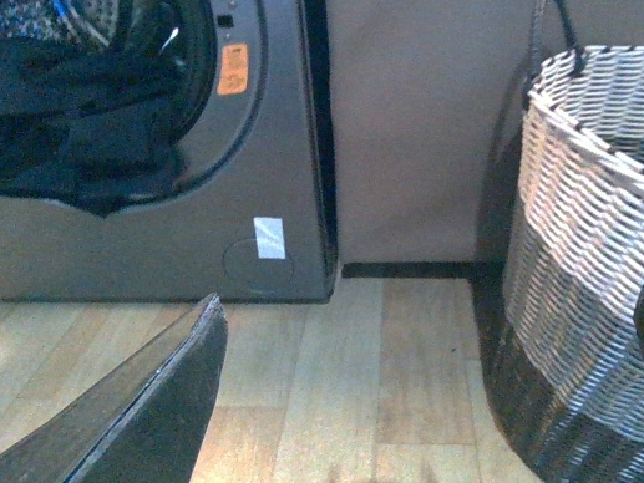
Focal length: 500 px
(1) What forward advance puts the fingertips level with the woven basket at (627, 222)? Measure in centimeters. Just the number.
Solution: 22.3
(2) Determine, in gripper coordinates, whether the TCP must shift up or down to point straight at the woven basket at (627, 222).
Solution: down
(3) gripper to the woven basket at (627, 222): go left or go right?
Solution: right
